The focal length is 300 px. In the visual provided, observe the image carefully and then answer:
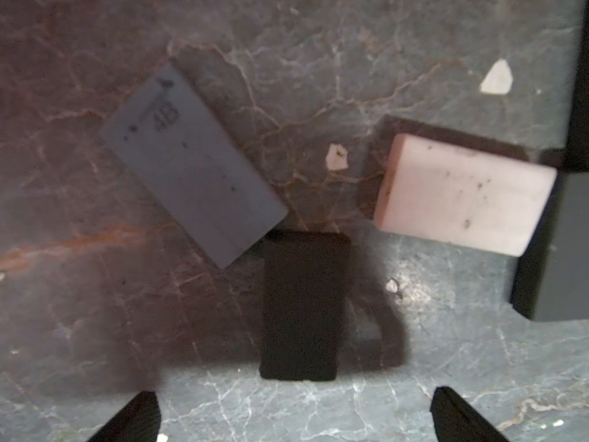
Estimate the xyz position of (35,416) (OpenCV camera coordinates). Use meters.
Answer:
(-0.092, 0.065, 0.103)

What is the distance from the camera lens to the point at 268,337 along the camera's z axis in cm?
9.0

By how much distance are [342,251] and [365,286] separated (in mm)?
21

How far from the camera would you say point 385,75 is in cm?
8.3

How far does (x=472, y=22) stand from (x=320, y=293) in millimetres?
79

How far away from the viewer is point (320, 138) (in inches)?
3.39

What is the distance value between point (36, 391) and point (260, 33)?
0.427ft

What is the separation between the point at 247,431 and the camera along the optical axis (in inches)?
4.34

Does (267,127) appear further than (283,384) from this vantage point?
No

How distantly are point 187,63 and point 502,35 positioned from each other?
84mm

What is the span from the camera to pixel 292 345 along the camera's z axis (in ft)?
0.299

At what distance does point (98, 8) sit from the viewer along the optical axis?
0.248ft

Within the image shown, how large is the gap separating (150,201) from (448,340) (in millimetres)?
108

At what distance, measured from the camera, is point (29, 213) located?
0.086 metres

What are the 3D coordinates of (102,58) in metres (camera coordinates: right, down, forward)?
(-0.049, -0.039, 0.078)

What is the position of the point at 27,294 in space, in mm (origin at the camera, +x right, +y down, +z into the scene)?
(-83, 22, 92)

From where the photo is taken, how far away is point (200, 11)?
0.253 ft

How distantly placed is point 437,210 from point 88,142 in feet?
0.319

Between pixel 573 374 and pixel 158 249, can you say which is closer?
pixel 158 249

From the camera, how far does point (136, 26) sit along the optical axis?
0.077 metres
